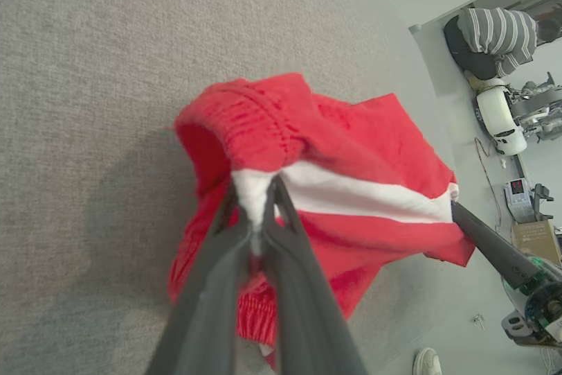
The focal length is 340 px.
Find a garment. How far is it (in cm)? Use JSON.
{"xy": [499, 30], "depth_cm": 212.9}
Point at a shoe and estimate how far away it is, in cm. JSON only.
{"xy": [428, 371], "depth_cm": 90.9}
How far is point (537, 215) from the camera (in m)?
2.334
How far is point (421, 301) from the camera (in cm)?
34.1
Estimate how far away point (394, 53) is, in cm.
44.8
